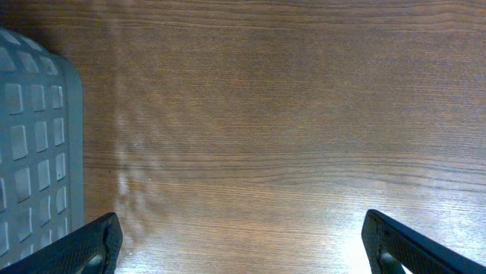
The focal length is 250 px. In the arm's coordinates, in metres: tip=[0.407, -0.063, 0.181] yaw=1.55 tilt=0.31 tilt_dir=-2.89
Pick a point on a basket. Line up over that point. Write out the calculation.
Basket: at (34, 152)
Spot straight below the gripper: (257, 140)
Gap right in the image: about -0.201 m
Gap up in the image: about -0.002 m
Image right, in the arm's axes = (cos(yaw), sin(yaw)) = (cos(1.55), sin(1.55)) = (0.021, 1.000)
Image up, in the arm's axes = (-sin(yaw), cos(yaw)) = (-1.000, 0.021)
Move = gap right * image right + gap up * image up = -0.201 * (0.021, 1.000) + (-0.002) * (-1.000, 0.021) = (-0.002, -0.201) m
Target = tip + move = (0.407, -0.063) + (-0.002, -0.201) = (0.405, -0.264) m
Length of the move = sqrt((-0.002)^2 + (-0.201)^2) = 0.201 m
Lined up to begin with (within 0.02 m)? 0.201 >= 0.02, so no
